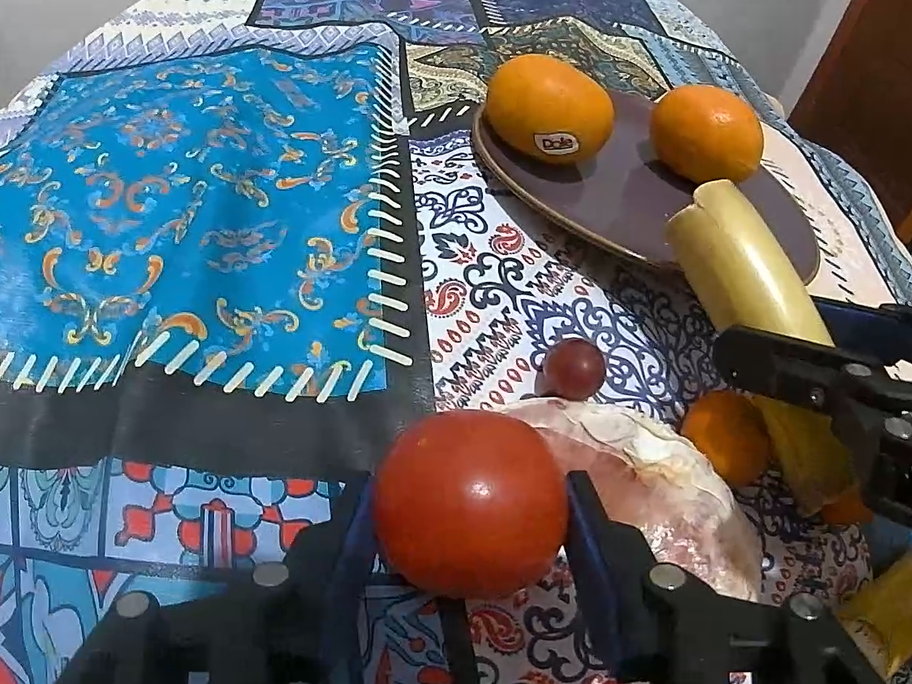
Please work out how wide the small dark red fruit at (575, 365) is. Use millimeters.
20 mm
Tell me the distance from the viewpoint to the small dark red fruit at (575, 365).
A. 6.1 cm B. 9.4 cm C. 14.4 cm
C
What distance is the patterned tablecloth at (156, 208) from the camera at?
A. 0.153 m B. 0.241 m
A
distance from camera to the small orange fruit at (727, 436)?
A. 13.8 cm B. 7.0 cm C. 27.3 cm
A
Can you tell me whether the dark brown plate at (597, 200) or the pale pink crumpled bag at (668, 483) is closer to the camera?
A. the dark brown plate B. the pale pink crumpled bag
B
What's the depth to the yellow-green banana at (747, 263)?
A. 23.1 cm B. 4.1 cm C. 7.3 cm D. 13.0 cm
D
